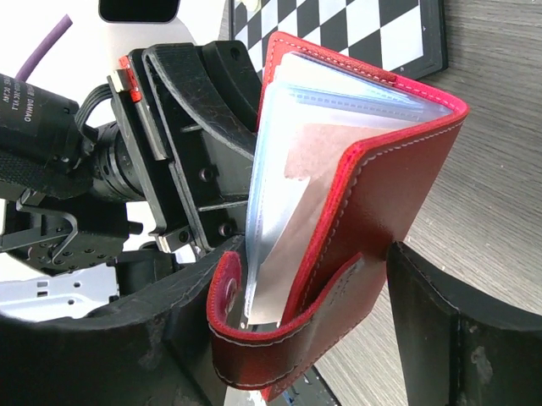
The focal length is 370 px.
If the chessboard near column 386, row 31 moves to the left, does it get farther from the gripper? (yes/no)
No

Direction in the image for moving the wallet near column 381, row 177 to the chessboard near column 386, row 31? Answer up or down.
Up

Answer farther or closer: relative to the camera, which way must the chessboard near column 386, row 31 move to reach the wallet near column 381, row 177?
Closer

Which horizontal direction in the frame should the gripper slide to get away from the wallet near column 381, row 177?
Left

